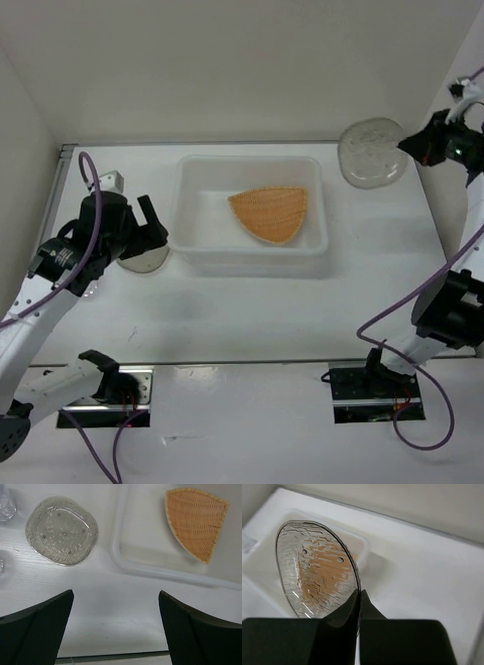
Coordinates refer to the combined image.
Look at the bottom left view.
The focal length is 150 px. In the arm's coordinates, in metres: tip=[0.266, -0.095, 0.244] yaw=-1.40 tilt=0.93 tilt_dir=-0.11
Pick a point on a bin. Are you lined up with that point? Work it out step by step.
Bin: at (119, 555)
Spot straight below the gripper: (86, 582)
Error right in the image ≈ 0.044 m
Error up in the image ≈ 0.052 m
Image right, in the arm's axes = (cos(yaw), sin(yaw)) = (cos(-1.40), sin(-1.40)) = (0.170, -0.985)
Image up, in the arm's axes = (-sin(yaw), cos(yaw)) = (0.985, 0.170)
Move = error right × image right + error up × image up = 0.044 × (0.170, -0.985) + 0.052 × (0.985, 0.170) = (0.059, -0.034) m
Target = tip + move = (0.266, -0.095) + (0.059, -0.034) = (0.325, -0.129) m
Distance to move = √(0.059² + (-0.034)²) = 0.068 m
Lined up (within 0.02 m)? 0.068 ≥ 0.02, so no
